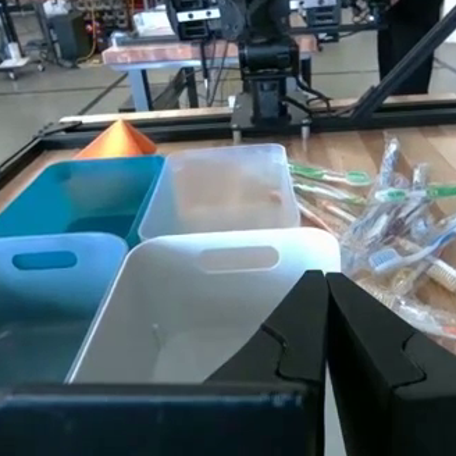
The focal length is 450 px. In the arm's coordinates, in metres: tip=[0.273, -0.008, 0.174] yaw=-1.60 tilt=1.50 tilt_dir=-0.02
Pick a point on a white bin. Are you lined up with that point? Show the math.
White bin: pixel (224, 191)
Spot straight below the gripper: below the picture
Gap right in the picture ≈ -0.090 m
Gap up in the picture ≈ 0.401 m
Picture right, in the arm's axes = (cos(yaw), sin(yaw)) = (cos(-1.60), sin(-1.60)) = (-0.029, -1.000)
Picture up, in the arm's axes = (-sin(yaw), cos(yaw)) = (1.000, -0.029)
Move = gap right × picture right + gap up × picture up = -0.090 × (-0.029, -1.000) + 0.401 × (1.000, -0.029) = (0.404, 0.078) m
Goal = tip + move = (0.273, -0.008) + (0.404, 0.078) = (0.677, 0.070) m
Length of the move = √(0.404² + 0.078²) = 0.411 m
Lined up (within 0.02 m)? 0.411 ≥ 0.02, so no
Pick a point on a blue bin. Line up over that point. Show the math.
Blue bin: pixel (14, 289)
Spot straight below the gripper: below the picture
Gap right in the picture ≈ -0.222 m
Gap up in the picture ≈ 0.194 m
Picture right, in the arm's axes = (cos(yaw), sin(yaw)) = (cos(-1.60), sin(-1.60)) = (-0.029, -1.000)
Picture up, in the arm's axes = (-sin(yaw), cos(yaw)) = (1.000, -0.029)
Move = gap right × picture right + gap up × picture up = -0.222 × (-0.029, -1.000) + 0.194 × (1.000, -0.029) = (0.200, 0.216) m
Goal = tip + move = (0.273, -0.008) + (0.200, 0.216) = (0.473, 0.208) m
Length of the move = √(0.200² + 0.216²) = 0.294 m
Lined up before moving (within 0.02 m)? 0.294 ≥ 0.02, so no
